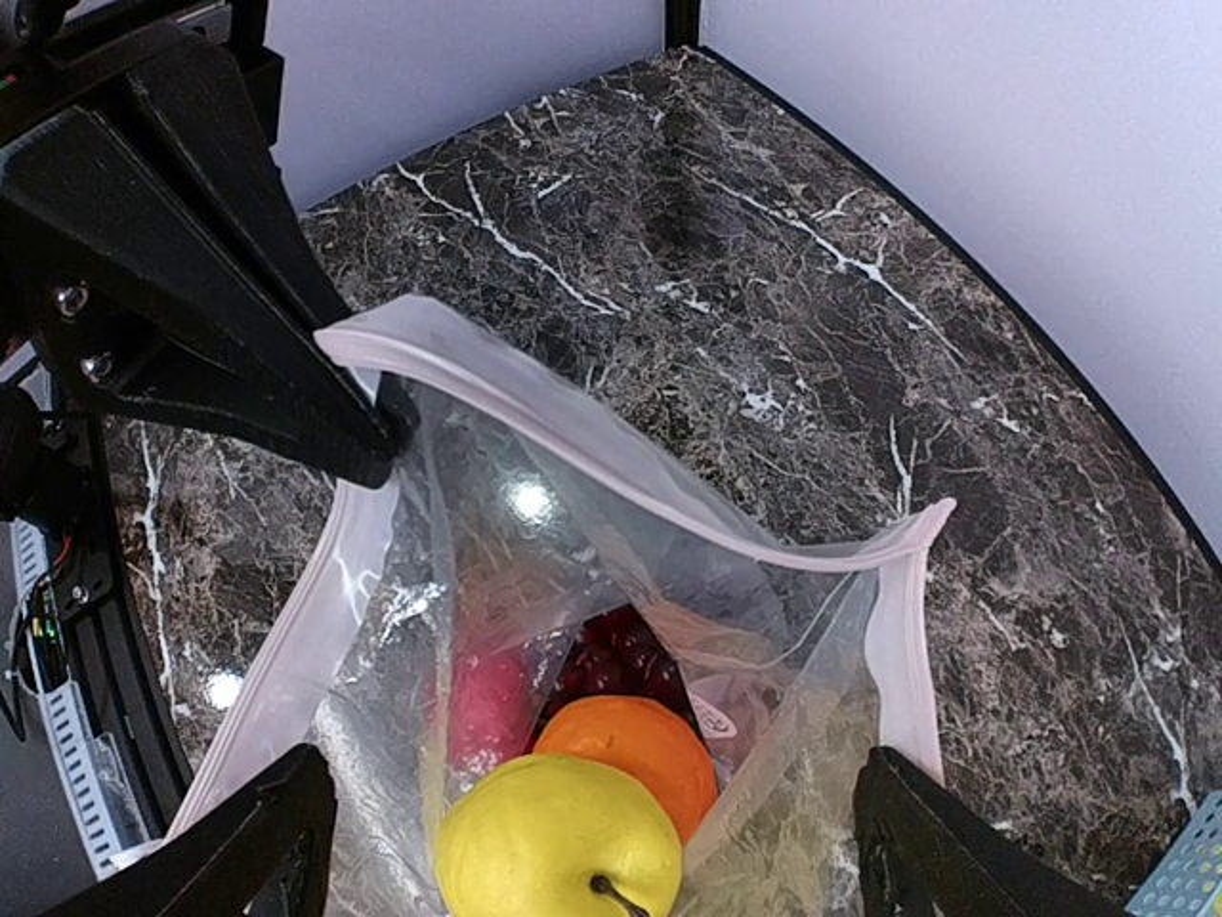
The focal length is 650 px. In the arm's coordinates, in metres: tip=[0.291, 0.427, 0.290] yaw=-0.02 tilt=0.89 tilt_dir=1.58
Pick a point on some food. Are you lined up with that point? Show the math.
Food: at (558, 835)
Where the gripper would land if lowered straight down: (610, 772)
Offset right in the image ≈ -0.015 m
Offset up in the image ≈ -0.018 m
Image right, in the arm's axes = (cos(yaw), sin(yaw)) = (cos(-0.02), sin(-0.02)) = (1.000, -0.020)
Image up, in the arm's axes = (-sin(yaw), cos(yaw)) = (0.020, 1.000)
Move = offset right × image right + offset up × image up = -0.015 × (1.000, -0.020) + (-0.018) × (0.020, 1.000) = (-0.015, -0.018) m
Goal = tip + move = (0.291, 0.427) + (-0.015, -0.018) = (0.276, 0.409) m
Length of the move = √((-0.015)² + (-0.018)²) = 0.023 m
Lined up (within 0.02 m)? 0.023 ≥ 0.02, so no
